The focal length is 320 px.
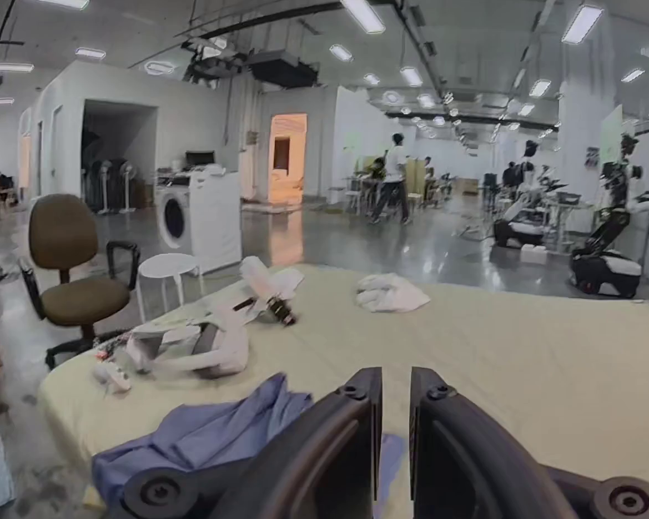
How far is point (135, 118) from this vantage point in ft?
20.205

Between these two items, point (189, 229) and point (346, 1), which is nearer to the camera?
point (189, 229)

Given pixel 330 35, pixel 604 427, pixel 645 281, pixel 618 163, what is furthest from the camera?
pixel 330 35

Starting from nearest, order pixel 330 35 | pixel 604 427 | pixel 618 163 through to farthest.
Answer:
pixel 604 427
pixel 618 163
pixel 330 35

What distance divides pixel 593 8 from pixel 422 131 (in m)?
5.121

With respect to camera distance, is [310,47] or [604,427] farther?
[310,47]

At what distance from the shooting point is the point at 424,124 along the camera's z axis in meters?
6.932

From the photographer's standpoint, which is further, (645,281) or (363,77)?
(363,77)

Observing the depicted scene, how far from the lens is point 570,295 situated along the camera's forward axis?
7.024 ft

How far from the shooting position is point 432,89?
688.1 centimetres

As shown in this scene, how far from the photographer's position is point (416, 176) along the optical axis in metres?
6.688

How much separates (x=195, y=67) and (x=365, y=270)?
671.3 centimetres

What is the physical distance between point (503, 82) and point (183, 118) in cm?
791.9

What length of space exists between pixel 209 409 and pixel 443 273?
2.708m

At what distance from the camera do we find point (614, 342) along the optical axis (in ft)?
2.029

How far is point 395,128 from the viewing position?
23.665 feet

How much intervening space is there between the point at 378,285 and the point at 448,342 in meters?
0.341

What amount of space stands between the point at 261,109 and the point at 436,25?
4.851 meters

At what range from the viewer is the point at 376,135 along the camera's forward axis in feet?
24.373

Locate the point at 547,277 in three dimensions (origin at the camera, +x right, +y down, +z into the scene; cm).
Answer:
(220.2, 21.8, 259.0)

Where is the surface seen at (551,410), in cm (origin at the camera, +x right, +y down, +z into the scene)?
(42.0, 31.1, 45.8)

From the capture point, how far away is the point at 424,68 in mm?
6627

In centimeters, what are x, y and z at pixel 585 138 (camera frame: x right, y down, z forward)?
(475.3, -227.2, 411.8)
